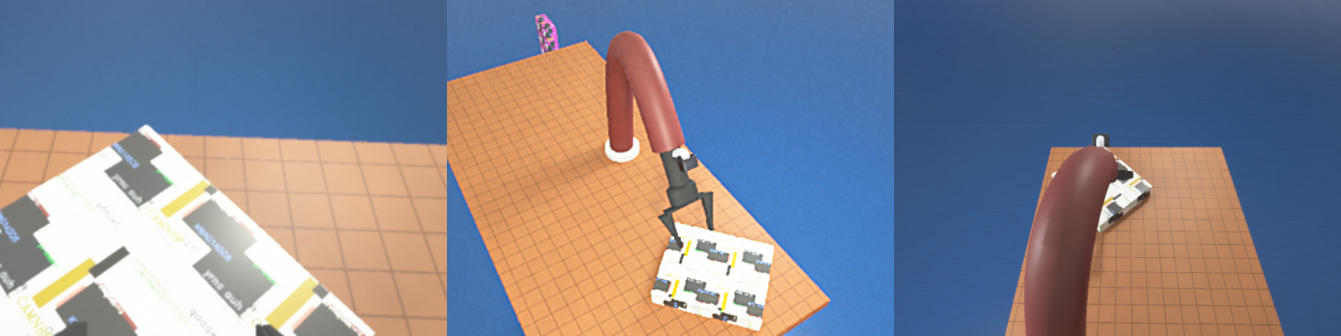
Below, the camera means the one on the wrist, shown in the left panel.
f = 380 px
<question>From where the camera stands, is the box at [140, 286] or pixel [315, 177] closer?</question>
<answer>box at [140, 286]</answer>
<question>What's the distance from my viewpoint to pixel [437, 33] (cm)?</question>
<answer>211.0</answer>
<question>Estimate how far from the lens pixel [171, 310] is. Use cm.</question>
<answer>22.4</answer>
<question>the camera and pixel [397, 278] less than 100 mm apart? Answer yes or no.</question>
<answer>No.</answer>
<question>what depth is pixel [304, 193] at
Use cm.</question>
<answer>34.1</answer>
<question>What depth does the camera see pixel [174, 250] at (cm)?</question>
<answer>25.0</answer>
